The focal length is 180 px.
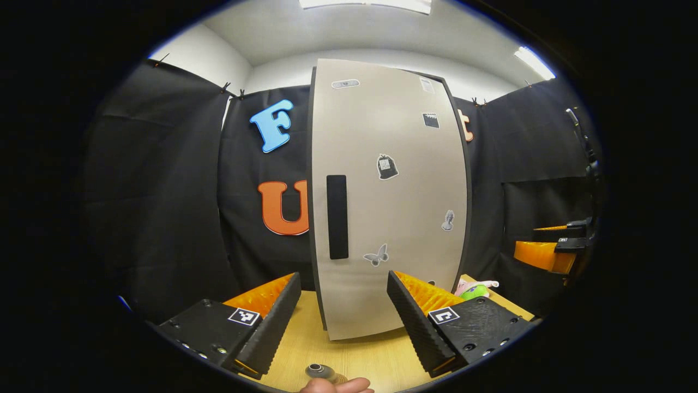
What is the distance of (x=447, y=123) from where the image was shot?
1.179ft

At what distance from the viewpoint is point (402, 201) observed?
13.76 inches

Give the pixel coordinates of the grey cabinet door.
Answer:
(392, 191)

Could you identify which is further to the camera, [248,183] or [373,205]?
[248,183]

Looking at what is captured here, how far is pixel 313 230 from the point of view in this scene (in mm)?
336

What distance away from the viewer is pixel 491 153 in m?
0.83

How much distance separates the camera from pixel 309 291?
79.5cm

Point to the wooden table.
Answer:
(360, 354)

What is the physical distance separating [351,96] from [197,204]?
826 millimetres

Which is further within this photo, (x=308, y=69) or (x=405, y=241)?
(x=308, y=69)

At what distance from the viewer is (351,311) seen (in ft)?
1.15

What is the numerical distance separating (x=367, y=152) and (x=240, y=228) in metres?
0.79

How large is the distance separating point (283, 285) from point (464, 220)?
1.399 ft

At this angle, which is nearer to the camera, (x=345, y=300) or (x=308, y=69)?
(x=345, y=300)

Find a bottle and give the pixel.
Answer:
(318,370)

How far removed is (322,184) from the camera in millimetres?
333

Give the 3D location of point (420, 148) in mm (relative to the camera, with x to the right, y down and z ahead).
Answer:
(163, -127, 352)

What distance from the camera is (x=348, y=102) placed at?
334 millimetres

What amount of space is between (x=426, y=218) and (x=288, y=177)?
0.66 m

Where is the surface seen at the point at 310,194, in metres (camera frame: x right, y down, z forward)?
(-0.073, -0.008, 0.334)
